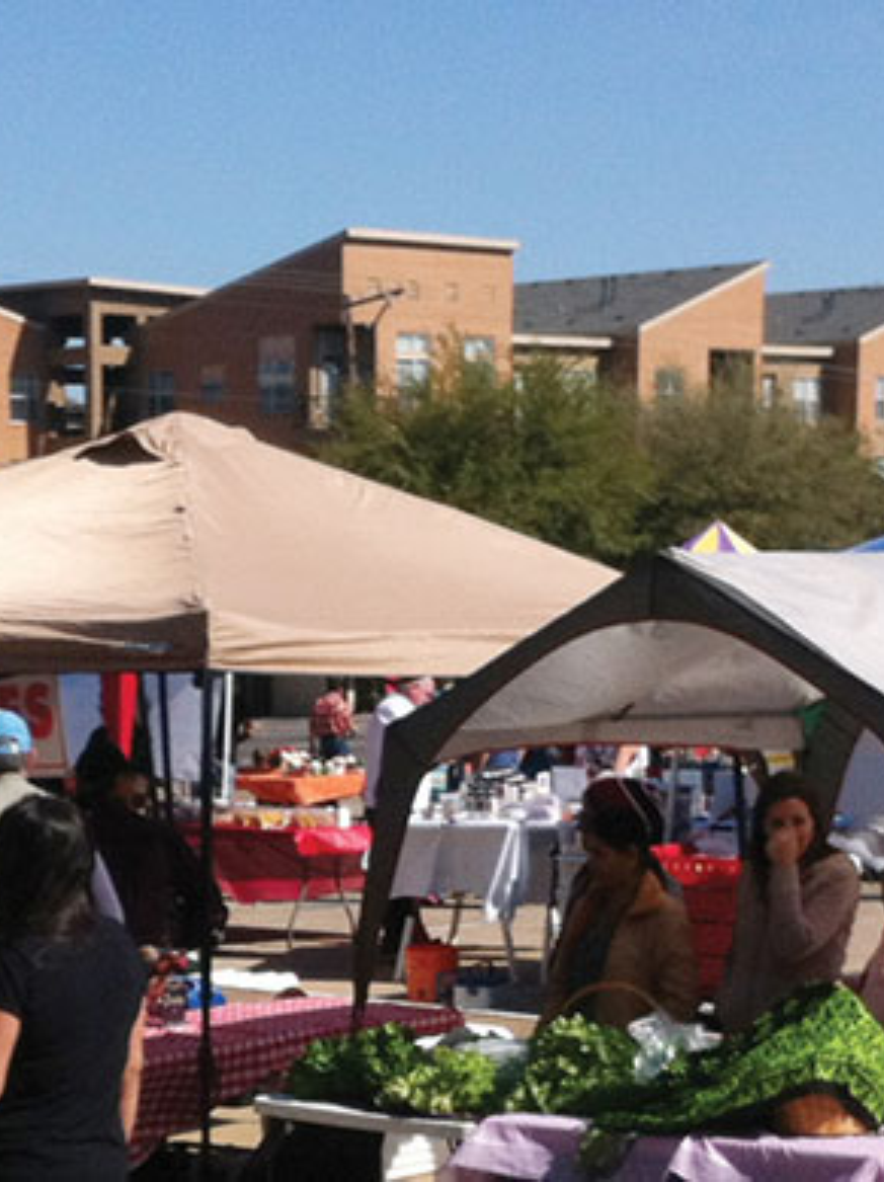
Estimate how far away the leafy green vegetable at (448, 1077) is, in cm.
723.0
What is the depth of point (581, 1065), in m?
7.06
